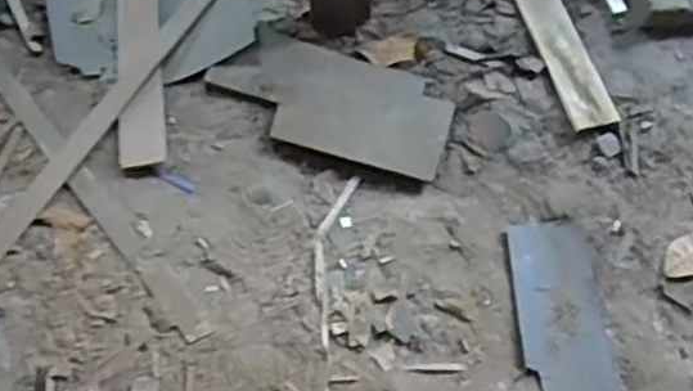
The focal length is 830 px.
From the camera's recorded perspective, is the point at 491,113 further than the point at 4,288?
Yes

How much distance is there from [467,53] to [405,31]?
15.1cm

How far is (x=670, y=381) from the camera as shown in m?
1.545

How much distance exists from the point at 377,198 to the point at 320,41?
0.391m

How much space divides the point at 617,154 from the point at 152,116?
3.276 ft

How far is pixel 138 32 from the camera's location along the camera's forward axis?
189.3cm

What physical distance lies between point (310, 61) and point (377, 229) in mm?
400

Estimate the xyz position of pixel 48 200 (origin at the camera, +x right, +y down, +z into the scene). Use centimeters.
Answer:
(-59.9, 0.9, 167.3)

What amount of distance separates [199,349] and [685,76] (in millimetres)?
1236

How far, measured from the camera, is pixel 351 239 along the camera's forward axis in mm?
1692

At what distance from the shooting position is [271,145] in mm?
1779

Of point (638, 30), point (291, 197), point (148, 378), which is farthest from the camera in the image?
point (638, 30)

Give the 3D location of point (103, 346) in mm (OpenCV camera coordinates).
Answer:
(-447, 278, 1536)

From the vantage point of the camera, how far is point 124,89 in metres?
1.797

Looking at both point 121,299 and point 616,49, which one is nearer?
point 121,299

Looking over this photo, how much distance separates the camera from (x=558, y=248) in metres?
1.715

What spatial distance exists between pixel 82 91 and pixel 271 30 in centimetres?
42.7

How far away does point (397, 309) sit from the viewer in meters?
1.622

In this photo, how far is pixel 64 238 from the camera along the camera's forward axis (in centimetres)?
163.3

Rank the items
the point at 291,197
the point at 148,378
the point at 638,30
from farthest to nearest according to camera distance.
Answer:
1. the point at 638,30
2. the point at 291,197
3. the point at 148,378

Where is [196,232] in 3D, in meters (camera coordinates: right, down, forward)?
(-0.298, 0.073, 1.651)

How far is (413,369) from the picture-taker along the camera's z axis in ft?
5.131

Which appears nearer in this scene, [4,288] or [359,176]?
[4,288]
